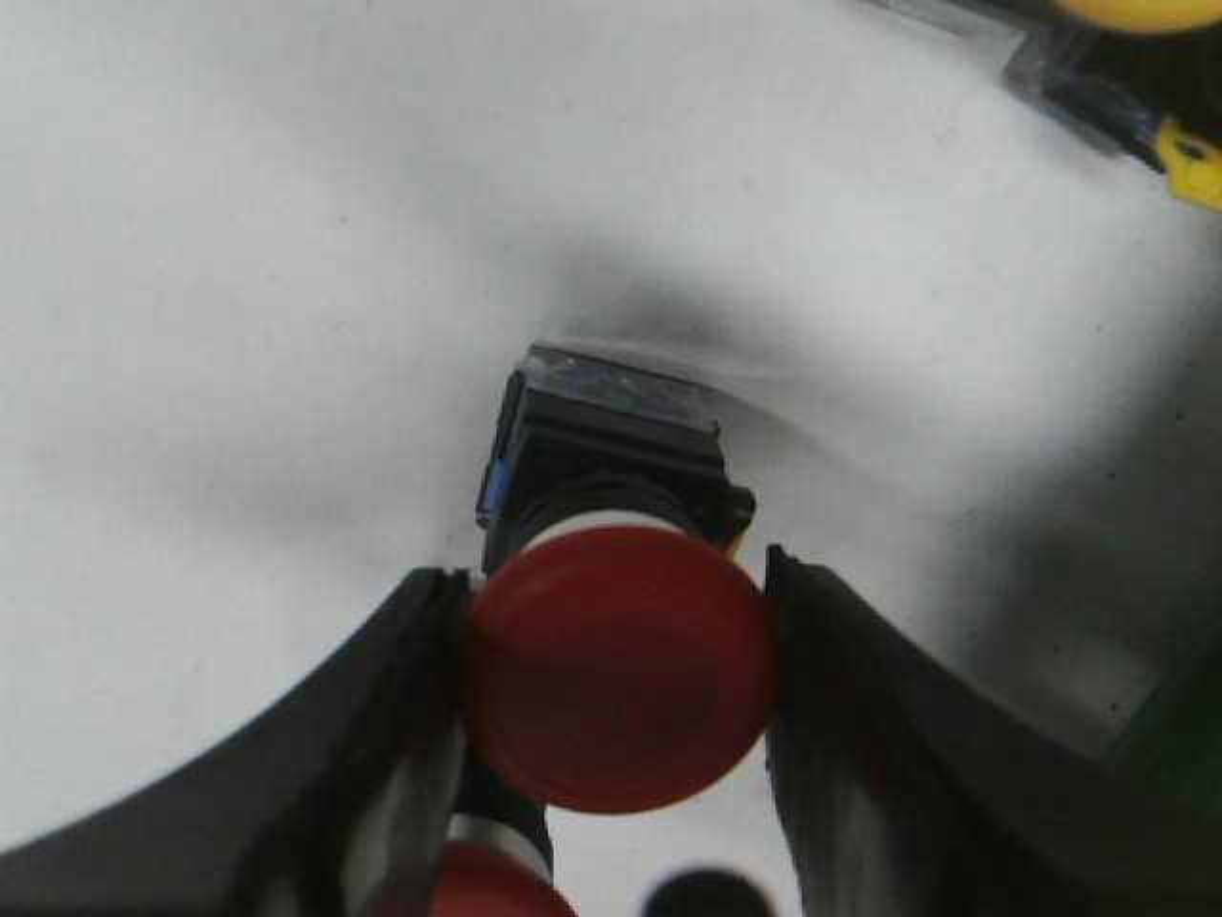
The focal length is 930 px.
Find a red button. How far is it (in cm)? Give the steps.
Location: (617, 648)
Endpoints: (461, 670), (776, 670)
Size in pixels = 776 - 461 = 315 px
Real size ≈ 3.8 cm
Depth = focal length * real size / size in pixels = 930 * 3.8 / 315 = 11.2 cm
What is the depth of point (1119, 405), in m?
0.187
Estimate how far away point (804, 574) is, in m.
0.119
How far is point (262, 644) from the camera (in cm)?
19.6
